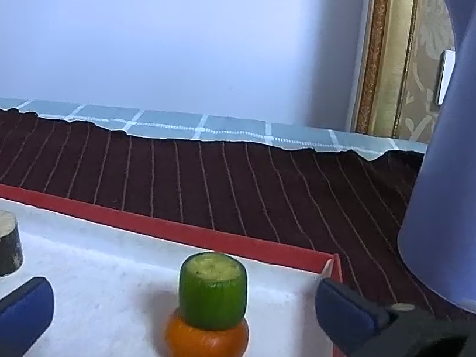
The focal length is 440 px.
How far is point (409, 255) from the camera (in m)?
0.300
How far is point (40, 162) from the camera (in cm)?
42.5
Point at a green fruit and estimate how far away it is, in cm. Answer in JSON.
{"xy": [214, 281], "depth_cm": 18.6}
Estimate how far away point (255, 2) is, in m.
0.726
